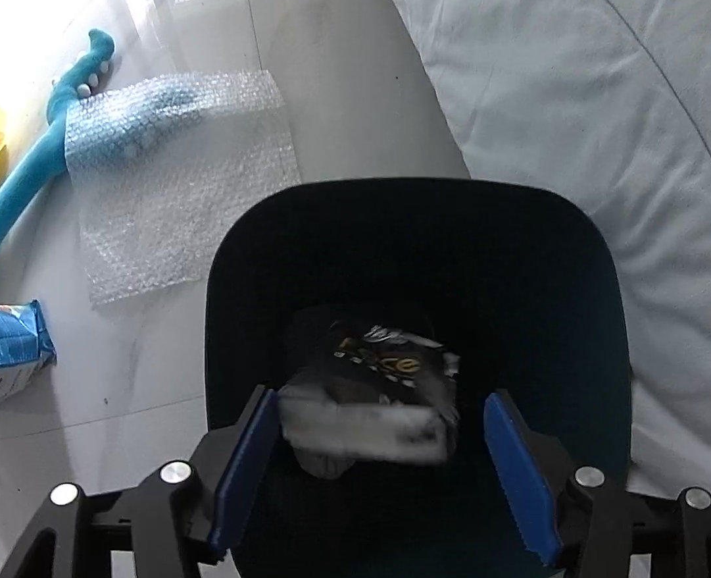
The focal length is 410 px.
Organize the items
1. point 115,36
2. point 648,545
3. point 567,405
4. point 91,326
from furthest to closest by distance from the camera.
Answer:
point 115,36, point 91,326, point 567,405, point 648,545

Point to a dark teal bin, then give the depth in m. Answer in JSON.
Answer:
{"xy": [600, 303], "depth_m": 0.207}

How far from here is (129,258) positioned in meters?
0.433

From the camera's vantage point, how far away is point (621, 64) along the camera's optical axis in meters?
0.145

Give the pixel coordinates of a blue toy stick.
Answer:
[8,198]

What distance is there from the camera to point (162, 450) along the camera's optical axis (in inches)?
15.90

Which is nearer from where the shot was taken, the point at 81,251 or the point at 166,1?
the point at 81,251

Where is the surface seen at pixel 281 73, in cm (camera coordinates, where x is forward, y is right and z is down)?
(50.6, -10.8, -30.2)

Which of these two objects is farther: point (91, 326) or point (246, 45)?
point (246, 45)

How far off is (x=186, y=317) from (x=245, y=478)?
0.389 metres

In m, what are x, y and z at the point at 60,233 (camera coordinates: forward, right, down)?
(0.425, -0.388, -0.073)

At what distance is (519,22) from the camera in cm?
19.5

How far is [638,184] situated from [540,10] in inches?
4.61

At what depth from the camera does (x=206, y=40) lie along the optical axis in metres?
0.503

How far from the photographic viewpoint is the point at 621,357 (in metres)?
0.195

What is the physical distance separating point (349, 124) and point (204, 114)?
191 millimetres

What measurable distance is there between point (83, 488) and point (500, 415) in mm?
514

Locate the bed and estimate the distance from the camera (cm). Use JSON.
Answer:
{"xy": [613, 86], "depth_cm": 15.4}

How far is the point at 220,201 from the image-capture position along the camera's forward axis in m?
0.462

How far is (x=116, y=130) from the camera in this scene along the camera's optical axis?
41.5 centimetres

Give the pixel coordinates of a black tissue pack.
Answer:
[377, 402]
